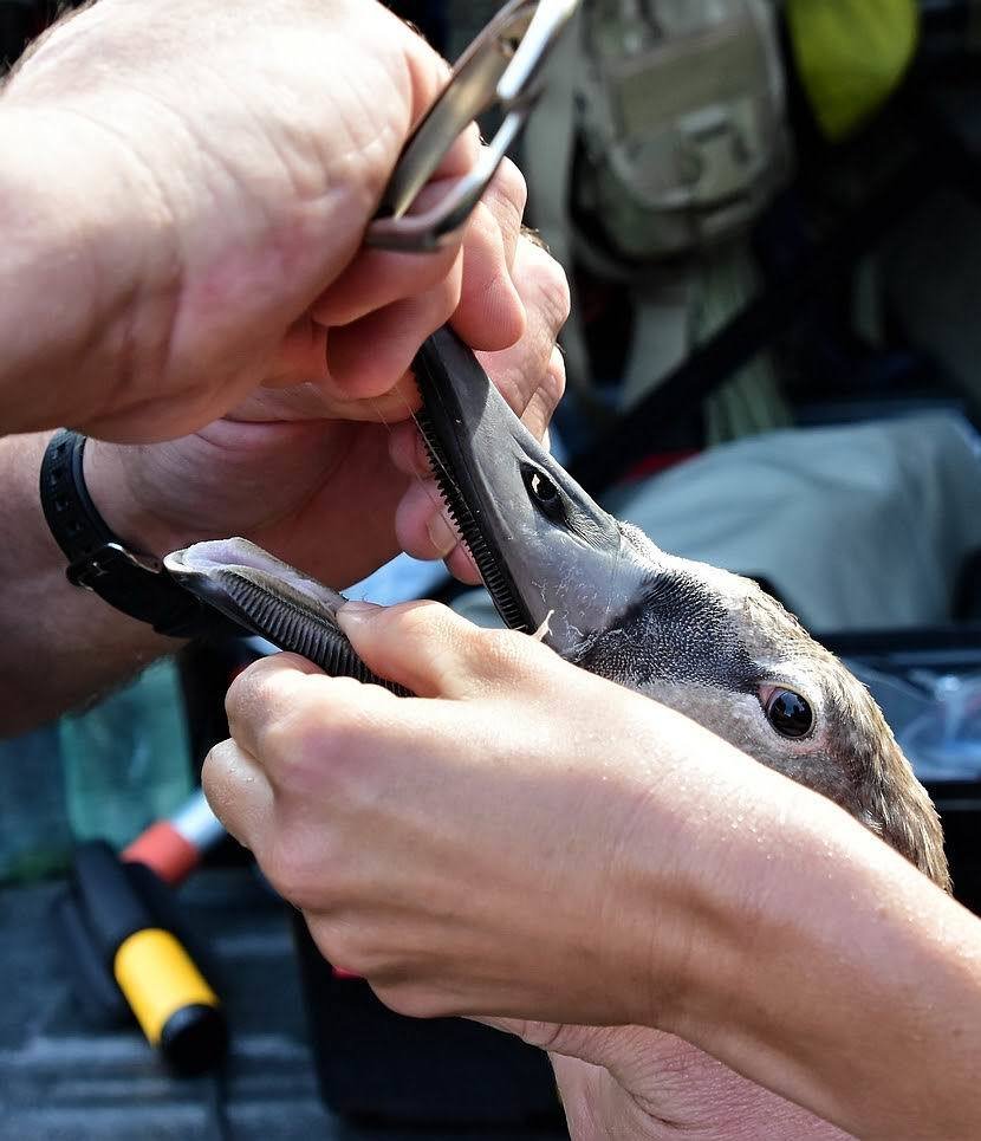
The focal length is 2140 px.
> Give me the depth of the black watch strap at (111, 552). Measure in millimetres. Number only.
532
